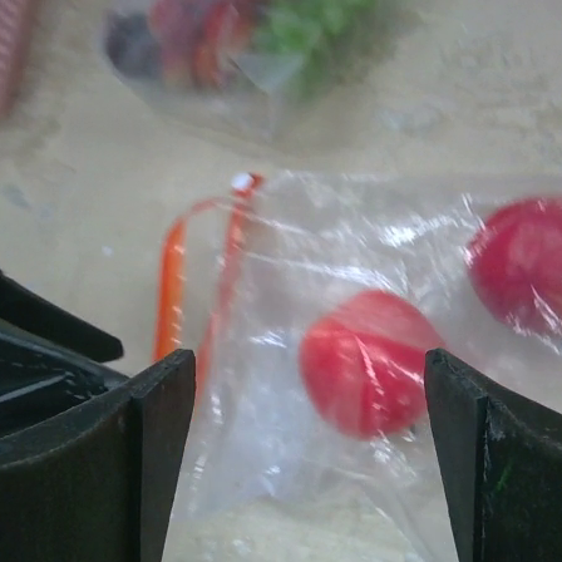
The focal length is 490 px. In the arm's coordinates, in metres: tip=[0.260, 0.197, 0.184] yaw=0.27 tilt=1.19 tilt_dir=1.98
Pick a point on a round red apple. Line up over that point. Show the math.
Round red apple: at (361, 356)
Going straight down, the gripper lands at: (385, 395)
Gap right in the picture ≈ -0.011 m
Gap up in the picture ≈ 0.021 m
Picture right, in the arm's axes = (cos(yaw), sin(yaw)) = (cos(0.27), sin(0.27)) = (0.964, 0.267)
Picture up, in the arm's axes = (-sin(yaw), cos(yaw)) = (-0.267, 0.964)
Move = gap right × picture right + gap up × picture up = -0.011 × (0.964, 0.267) + 0.021 × (-0.267, 0.964) = (-0.016, 0.017) m
Target = tip + move = (0.260, 0.197) + (-0.016, 0.017) = (0.244, 0.214) m
Distance to move = √((-0.016)² + 0.017²) = 0.023 m
Lined up before the move (within 0.02 m)? 0.023 ≥ 0.02, so no
